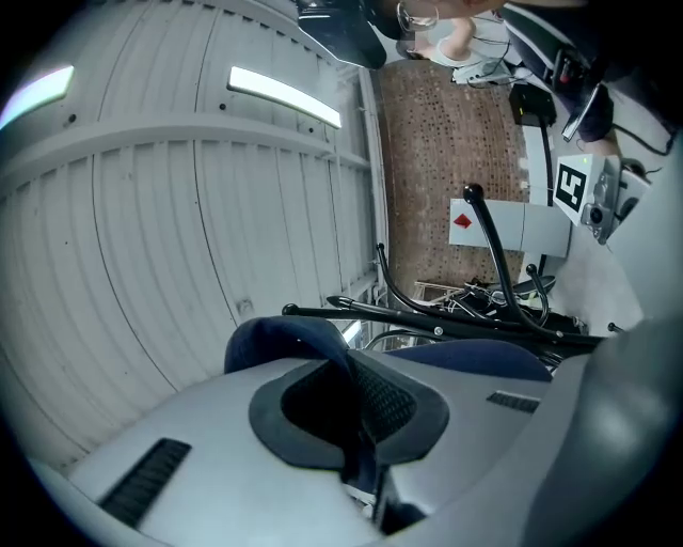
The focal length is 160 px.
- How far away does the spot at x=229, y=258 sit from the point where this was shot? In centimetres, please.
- 114.4 centimetres
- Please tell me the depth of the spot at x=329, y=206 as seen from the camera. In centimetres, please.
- 202.1 centimetres
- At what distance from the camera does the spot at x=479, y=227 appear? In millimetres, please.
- 1462 millimetres
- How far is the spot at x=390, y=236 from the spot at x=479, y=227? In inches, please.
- 58.9 inches
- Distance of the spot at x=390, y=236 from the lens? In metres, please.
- 2.781 metres
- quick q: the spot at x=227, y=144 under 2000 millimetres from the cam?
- yes
